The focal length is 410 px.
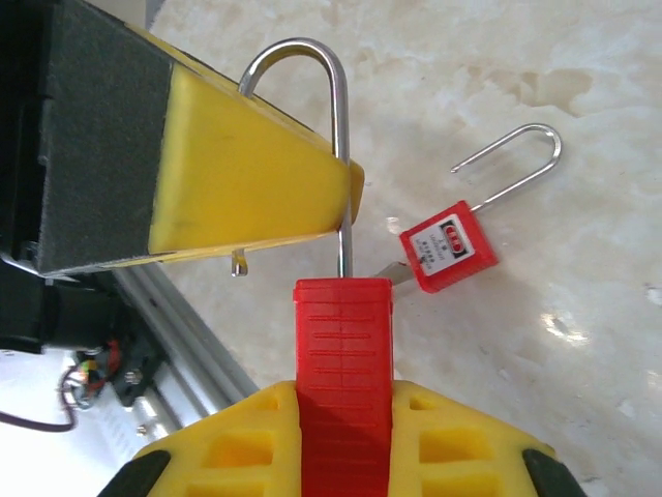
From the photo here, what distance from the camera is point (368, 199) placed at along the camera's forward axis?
11.55 inches

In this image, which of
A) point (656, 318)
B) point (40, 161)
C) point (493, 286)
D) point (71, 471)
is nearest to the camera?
point (40, 161)

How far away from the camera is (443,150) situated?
27.0 centimetres

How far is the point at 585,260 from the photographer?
212 mm

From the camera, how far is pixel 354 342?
0.083 meters

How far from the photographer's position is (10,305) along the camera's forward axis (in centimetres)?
33.2

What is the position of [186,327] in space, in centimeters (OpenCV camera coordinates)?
(-13.4, 6.9, 37.6)

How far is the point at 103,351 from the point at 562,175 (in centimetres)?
43.6

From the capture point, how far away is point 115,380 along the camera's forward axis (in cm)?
40.3

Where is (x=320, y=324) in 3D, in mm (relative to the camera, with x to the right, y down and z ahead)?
(-2, 15, 85)

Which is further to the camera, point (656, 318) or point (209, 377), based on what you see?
point (209, 377)

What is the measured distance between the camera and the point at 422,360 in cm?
24.9

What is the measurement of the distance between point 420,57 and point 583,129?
12.6 cm

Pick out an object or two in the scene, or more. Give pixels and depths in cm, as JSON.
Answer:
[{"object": "red padlock", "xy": [343, 331], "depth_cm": 8.4}]

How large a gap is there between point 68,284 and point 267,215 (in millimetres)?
416

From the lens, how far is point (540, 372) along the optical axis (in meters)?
0.213

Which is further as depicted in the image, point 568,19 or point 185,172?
point 568,19

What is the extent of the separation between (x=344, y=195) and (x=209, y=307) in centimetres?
30.2
